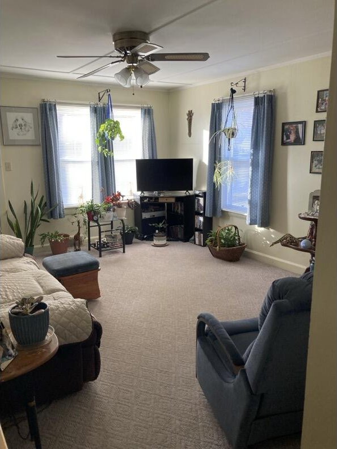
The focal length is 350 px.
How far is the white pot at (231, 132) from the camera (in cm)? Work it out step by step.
Opposite edges: (223, 132), (237, 132)
Actual span ≈ 19.5 cm
Span in the image = 237 − 223 = 14 px
Depth = focal length × actual span ÷ span in the image = 350 × 19.5 ÷ 14 = 487.5 cm
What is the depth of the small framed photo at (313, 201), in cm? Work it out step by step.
Opposite edges: (315, 190), (313, 212)
Actual span ≈ 25.1 cm
Span in the image = √((315 − 313)² + (212 − 190)²) = 22 px
Depth = focal length × actual span ÷ span in the image = 350 × 25.1 ÷ 22 = 399.3 cm
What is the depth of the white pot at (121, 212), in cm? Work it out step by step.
Opposite edges: (121, 206), (121, 219)
Actual span ≈ 19.7 cm
Span in the image = 219 − 206 = 13 px
Depth = focal length × actual span ÷ span in the image = 350 × 19.7 ÷ 13 = 530.4 cm
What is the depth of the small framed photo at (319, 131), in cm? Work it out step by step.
Opposite edges: (320, 119), (318, 141)
Actual span ≈ 24.2 cm
Span in the image = √((320 − 318)² + (141 − 119)²) = 22 px
Depth = focal length × actual span ÷ span in the image = 350 × 24.2 ÷ 22 = 385.0 cm
